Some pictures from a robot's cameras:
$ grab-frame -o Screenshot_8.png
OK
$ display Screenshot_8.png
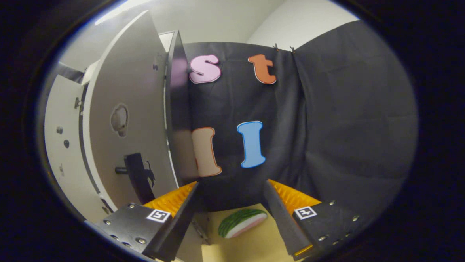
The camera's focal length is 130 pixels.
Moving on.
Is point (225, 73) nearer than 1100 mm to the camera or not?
yes

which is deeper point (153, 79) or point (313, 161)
point (313, 161)

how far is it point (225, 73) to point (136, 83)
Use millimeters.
642 mm

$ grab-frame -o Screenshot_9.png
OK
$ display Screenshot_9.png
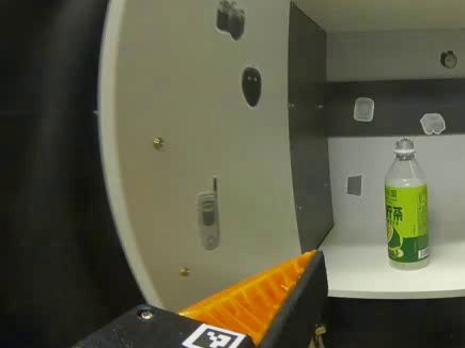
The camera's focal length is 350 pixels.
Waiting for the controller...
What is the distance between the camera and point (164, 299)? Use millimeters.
210 mm

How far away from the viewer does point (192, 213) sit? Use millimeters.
247 mm

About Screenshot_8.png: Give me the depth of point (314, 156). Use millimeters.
718 mm

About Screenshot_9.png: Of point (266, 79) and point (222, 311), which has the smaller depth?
point (222, 311)

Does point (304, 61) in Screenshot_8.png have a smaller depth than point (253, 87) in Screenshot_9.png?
no

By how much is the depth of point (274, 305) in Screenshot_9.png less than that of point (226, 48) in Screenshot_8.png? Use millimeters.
608 mm

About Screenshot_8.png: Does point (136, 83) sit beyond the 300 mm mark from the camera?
no

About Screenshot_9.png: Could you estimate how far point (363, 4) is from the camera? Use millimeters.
412 mm

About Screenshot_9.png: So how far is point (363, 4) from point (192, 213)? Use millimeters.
407 mm

